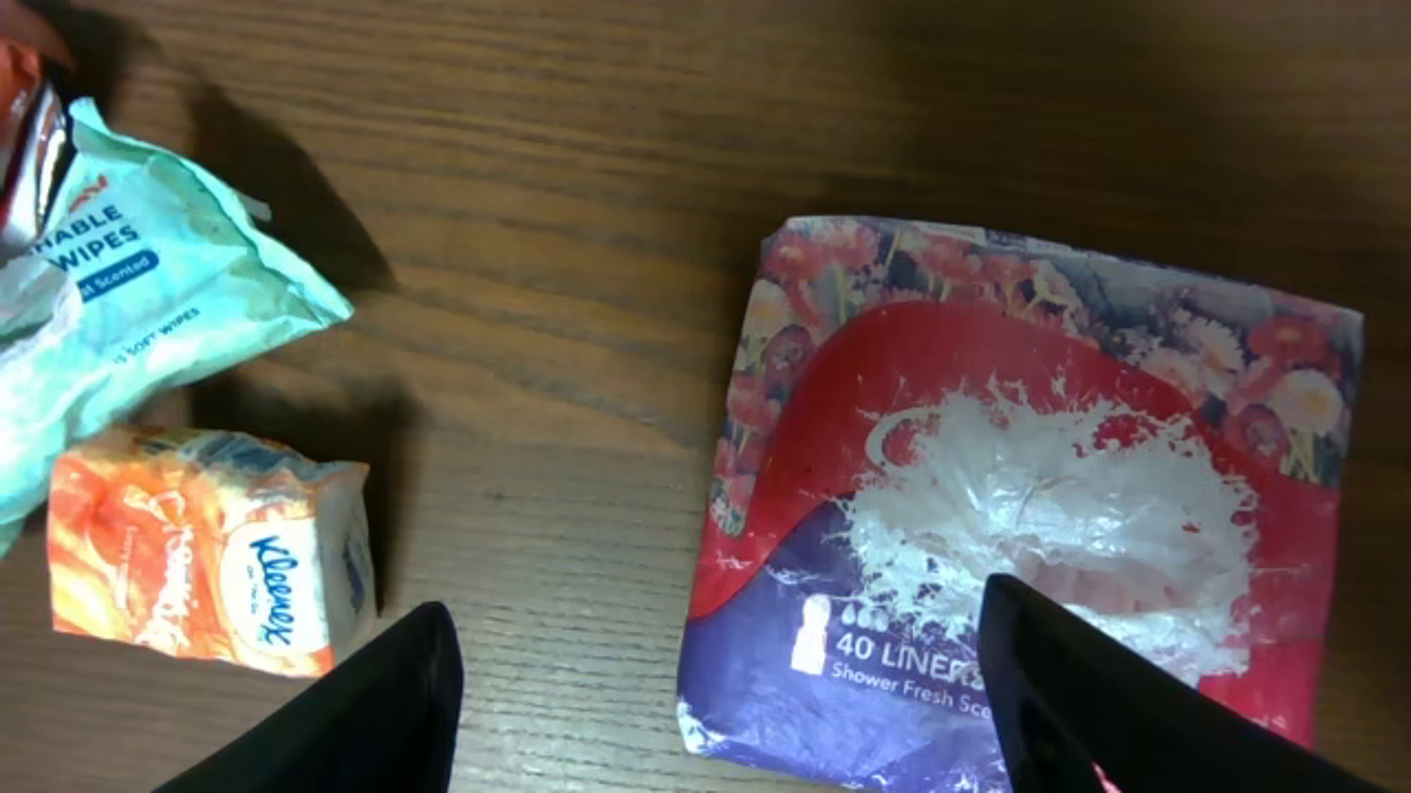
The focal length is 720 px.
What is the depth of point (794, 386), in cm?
15.0
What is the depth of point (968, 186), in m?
0.205
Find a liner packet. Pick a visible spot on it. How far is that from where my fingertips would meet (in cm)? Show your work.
Where the fingertips would meet: at (697, 655), depth ≈ 9.5 cm
Liner packet: at (1037, 507), depth ≈ 14.1 cm
Forward = object depth − fingertip depth = 14.1 − 9.5 = 4.6 cm
Right of the fingertips ≈ 6.7 cm
Down from the fingertips ≈ -1.2 cm
Total distance = √(forward² + right² + down²) = √(4.6² + 6.7² + (-1.2)²) = 8.2 cm
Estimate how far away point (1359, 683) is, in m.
0.195
